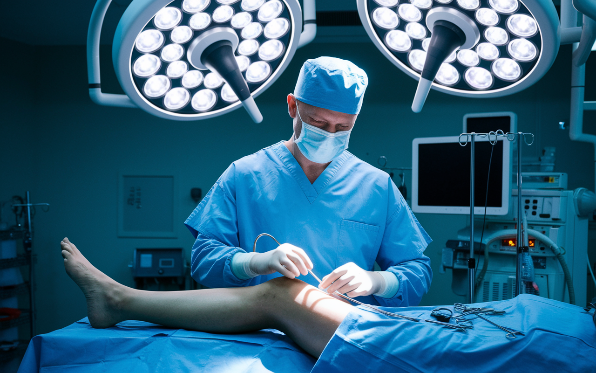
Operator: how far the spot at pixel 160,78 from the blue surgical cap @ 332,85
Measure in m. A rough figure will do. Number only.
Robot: 0.5
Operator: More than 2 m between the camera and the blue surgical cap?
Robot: no
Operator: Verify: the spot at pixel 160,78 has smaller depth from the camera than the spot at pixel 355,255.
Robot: yes
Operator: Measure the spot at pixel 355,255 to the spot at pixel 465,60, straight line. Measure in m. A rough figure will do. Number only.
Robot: 0.7
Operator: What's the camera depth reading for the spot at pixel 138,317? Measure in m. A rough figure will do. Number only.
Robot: 1.6
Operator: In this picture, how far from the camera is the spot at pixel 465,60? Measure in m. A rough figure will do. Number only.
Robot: 1.5
